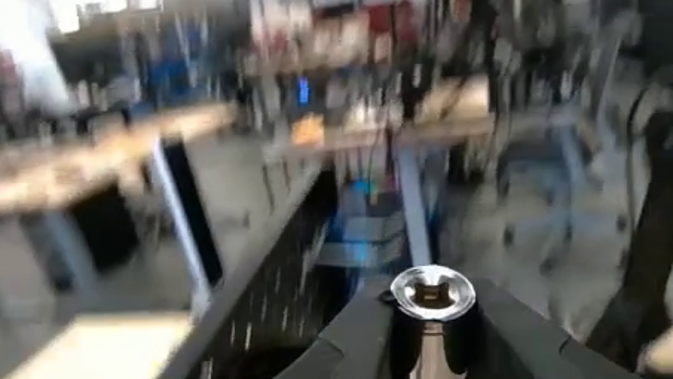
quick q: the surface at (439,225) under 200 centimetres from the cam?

Nope.

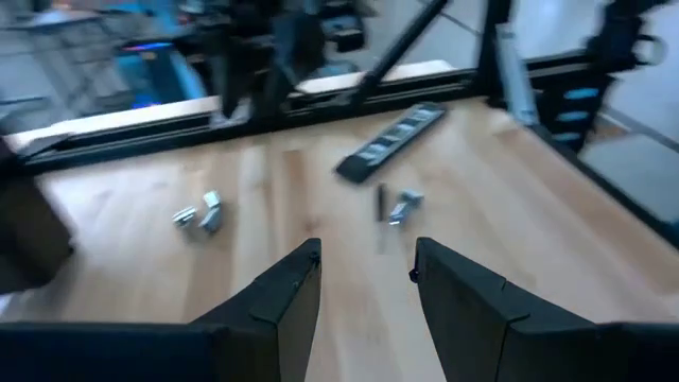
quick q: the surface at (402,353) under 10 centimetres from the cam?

Nope.

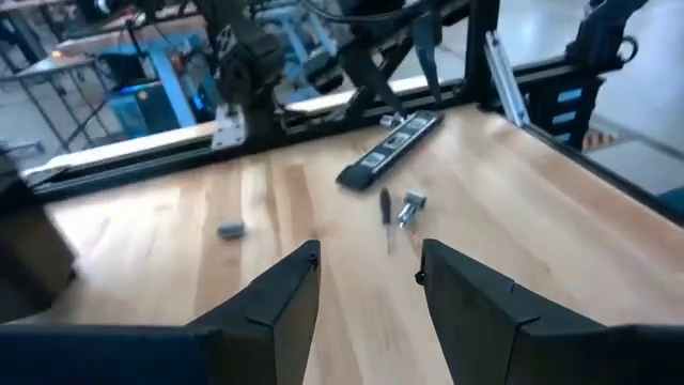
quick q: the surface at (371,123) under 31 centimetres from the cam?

Nope.

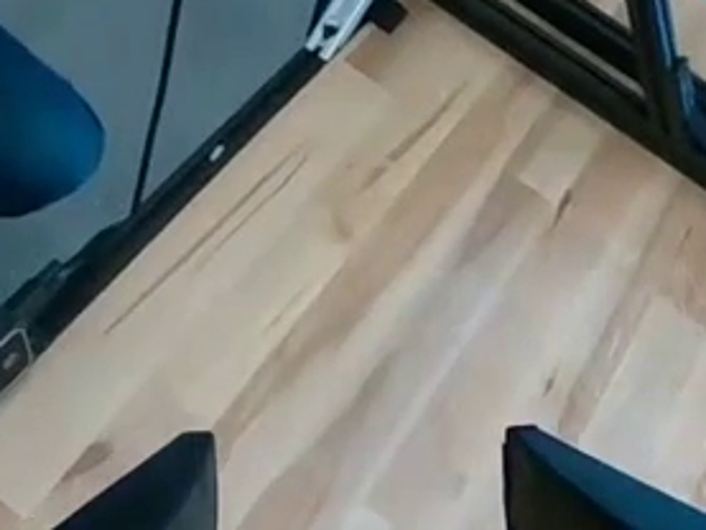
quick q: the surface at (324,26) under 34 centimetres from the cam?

Nope.

